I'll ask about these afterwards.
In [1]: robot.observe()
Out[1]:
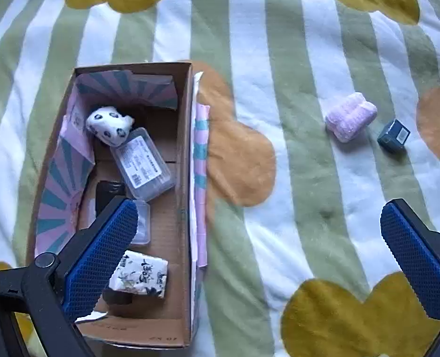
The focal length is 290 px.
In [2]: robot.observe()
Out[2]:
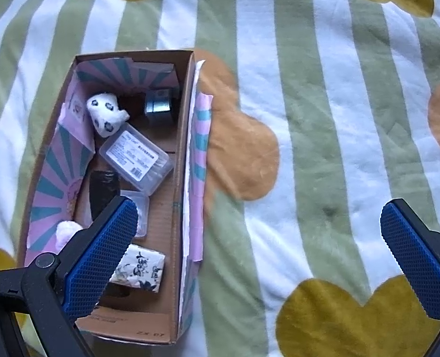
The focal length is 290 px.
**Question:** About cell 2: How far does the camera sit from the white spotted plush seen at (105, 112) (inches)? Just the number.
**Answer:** 14.7

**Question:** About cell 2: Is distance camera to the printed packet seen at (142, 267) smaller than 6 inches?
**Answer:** No.

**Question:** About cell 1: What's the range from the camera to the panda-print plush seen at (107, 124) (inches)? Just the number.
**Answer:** 14.9

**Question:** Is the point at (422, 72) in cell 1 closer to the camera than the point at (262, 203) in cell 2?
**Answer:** No.

